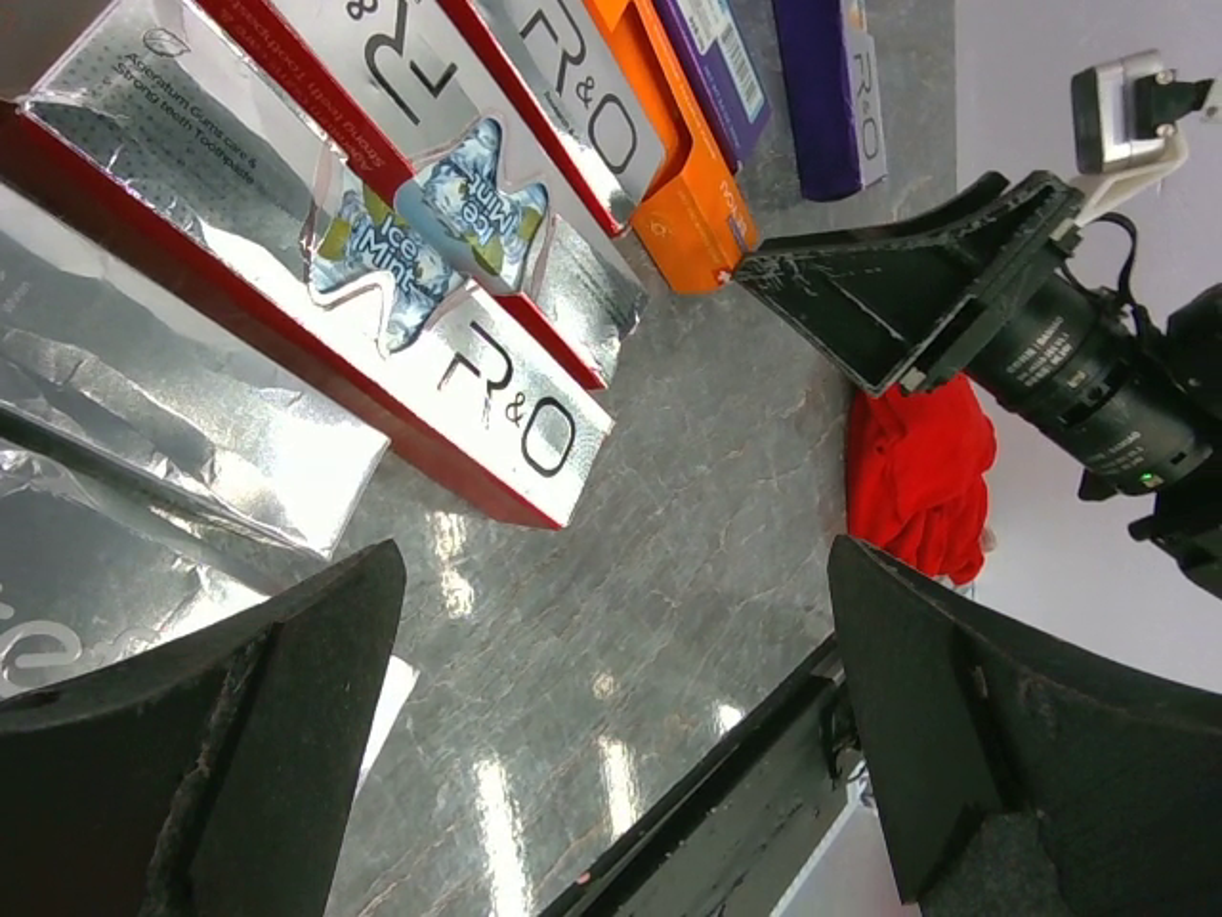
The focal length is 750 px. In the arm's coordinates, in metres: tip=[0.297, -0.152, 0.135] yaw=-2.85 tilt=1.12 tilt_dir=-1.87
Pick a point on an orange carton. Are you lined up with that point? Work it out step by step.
Orange carton: at (694, 224)
Spot straight below the gripper: (305, 514)
Error right in the picture ≈ 0.165 m
Error up in the picture ≈ 0.118 m
Picture right, in the arm's axes = (cos(yaw), sin(yaw)) = (cos(-2.85), sin(-2.85)) = (-0.958, -0.287)
Picture up, in the arm's axes = (-sin(yaw), cos(yaw)) = (0.287, -0.958)
Move = error right × picture right + error up × picture up = 0.165 × (-0.958, -0.287) + 0.118 × (0.287, -0.958) = (-0.124, -0.160) m
Goal = tip + move = (0.297, -0.152) + (-0.124, -0.160) = (0.173, -0.312) m
Length of the move = √((-0.124)² + (-0.160)²) = 0.202 m
Lined up (within 0.02 m)? 0.202 ≥ 0.02, so no
